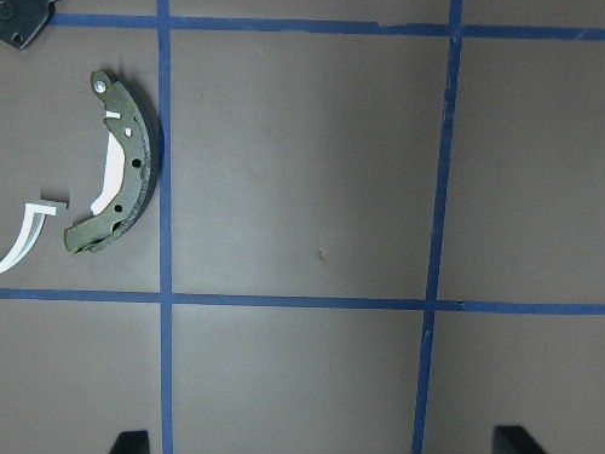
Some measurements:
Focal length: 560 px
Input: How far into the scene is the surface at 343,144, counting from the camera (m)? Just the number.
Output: 0.485
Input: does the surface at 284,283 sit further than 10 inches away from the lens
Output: Yes.
